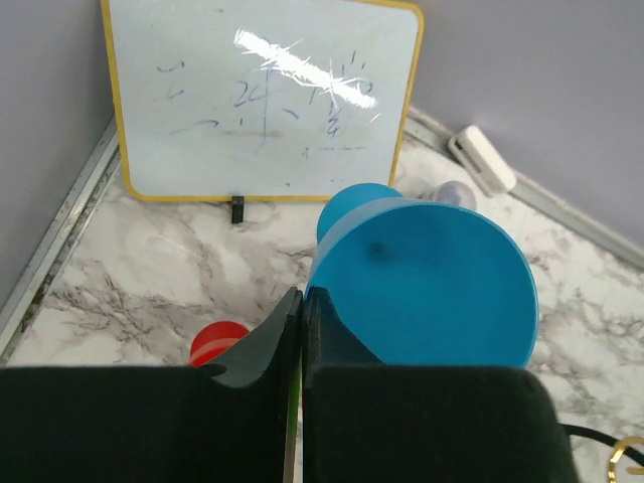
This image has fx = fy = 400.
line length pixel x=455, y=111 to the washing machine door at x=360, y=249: Not in view
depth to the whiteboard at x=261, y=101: 40 centimetres
